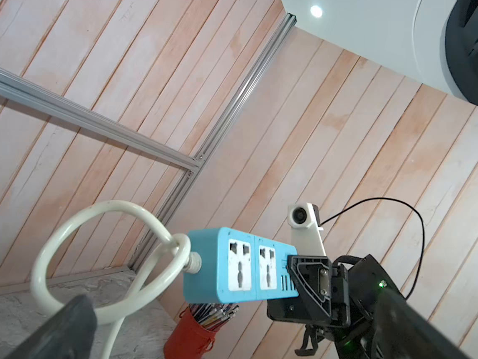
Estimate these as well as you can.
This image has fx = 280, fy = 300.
[request] Along the gripper's pointing direction, would the blue power strip lie beyond a 130mm advance?
[a] Yes [b] No
[reply] b
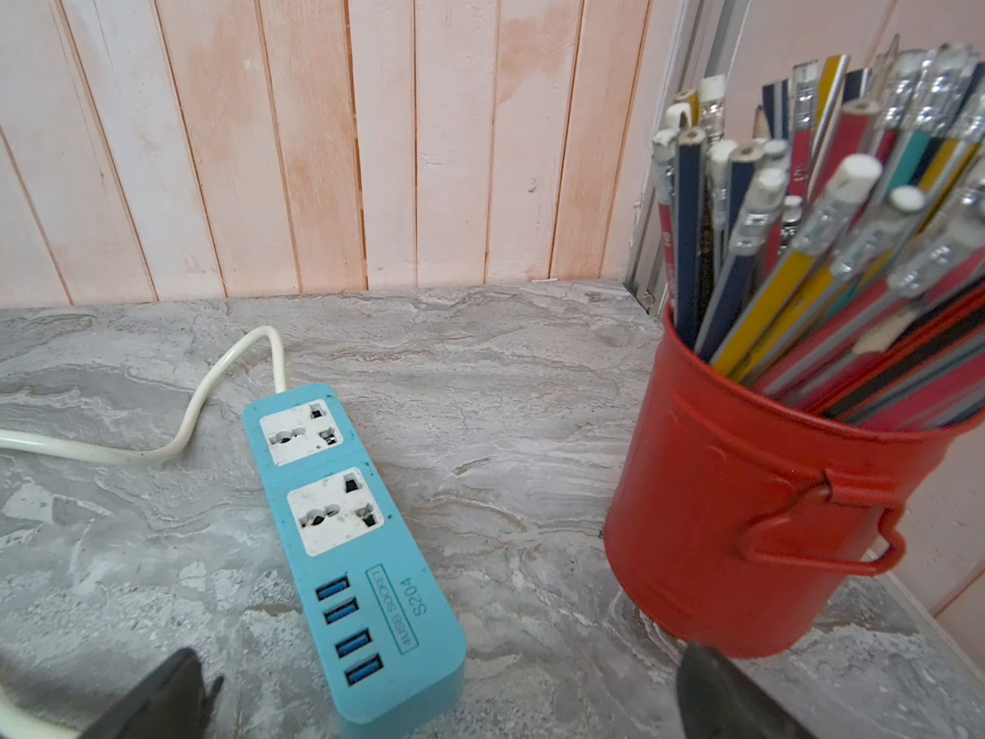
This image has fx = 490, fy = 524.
[request] Along the gripper's pointing direction, would the blue power strip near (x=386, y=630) lie beyond a 30mm advance?
[a] Yes [b] No
[reply] a
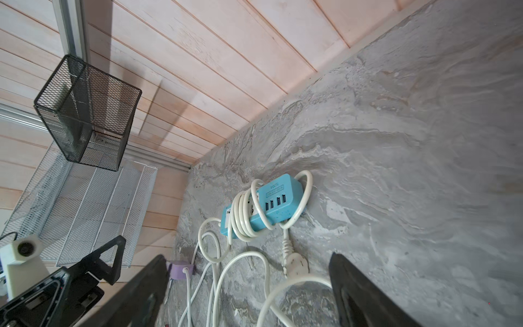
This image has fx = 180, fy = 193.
[request] Along the gripper's pointing direction, would the blue power strip lie beyond a 200mm advance?
[a] No [b] Yes
[reply] a
